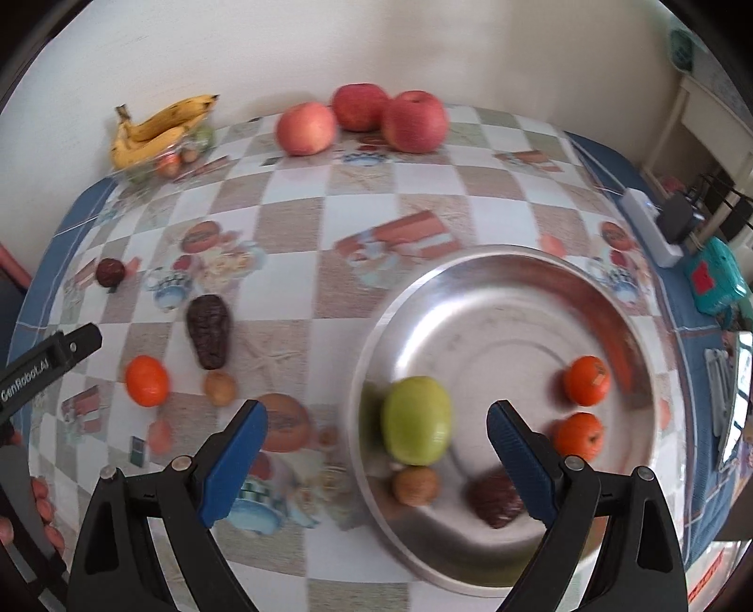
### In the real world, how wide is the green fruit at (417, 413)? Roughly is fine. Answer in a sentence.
The breadth of the green fruit at (417, 413) is about 37 mm.

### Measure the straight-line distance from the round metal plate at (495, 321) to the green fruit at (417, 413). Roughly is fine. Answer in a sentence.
The distance of the round metal plate at (495, 321) from the green fruit at (417, 413) is about 99 mm.

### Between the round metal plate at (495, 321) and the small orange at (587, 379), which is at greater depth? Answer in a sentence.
Of the round metal plate at (495, 321) and the small orange at (587, 379), the one with the larger depth is the round metal plate.

